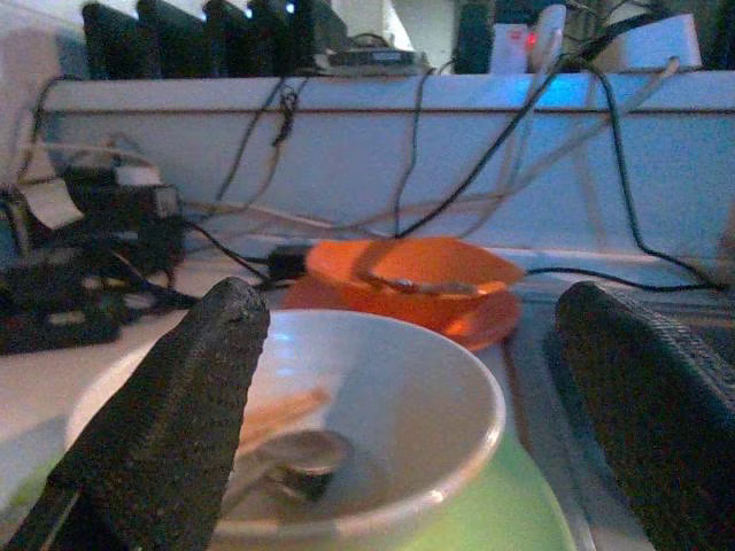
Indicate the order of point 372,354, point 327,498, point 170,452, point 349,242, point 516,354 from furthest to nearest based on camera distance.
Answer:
point 349,242 > point 516,354 > point 372,354 > point 327,498 > point 170,452

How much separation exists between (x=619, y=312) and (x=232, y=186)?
1.927 ft

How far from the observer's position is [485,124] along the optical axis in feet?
1.679

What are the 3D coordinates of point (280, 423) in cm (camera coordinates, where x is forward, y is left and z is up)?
(20.9, 4.0, -6.7)

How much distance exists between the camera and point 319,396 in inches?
9.49

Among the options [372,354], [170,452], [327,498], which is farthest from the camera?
[372,354]

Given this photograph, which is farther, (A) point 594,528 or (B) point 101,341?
(B) point 101,341

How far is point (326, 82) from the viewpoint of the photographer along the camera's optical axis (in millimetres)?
531

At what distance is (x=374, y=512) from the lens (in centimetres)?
12.4

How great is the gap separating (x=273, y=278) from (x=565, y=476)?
394 mm

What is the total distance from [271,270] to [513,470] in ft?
1.292

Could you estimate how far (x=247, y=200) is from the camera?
1.998ft

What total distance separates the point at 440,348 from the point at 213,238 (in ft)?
1.422

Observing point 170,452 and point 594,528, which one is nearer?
point 170,452

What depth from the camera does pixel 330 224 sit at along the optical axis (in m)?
0.584

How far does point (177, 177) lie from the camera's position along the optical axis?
62.8 centimetres

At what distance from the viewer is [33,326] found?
374 millimetres

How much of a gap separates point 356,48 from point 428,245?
0.224 meters

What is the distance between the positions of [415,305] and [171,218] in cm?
38.3

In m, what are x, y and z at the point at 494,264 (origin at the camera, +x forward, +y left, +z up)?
(0.434, -0.117, 0.010)

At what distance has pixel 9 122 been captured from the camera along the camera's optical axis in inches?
23.72

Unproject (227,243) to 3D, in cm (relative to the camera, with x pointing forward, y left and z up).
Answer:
(61.1, 18.8, 4.1)

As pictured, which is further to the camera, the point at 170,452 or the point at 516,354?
the point at 516,354
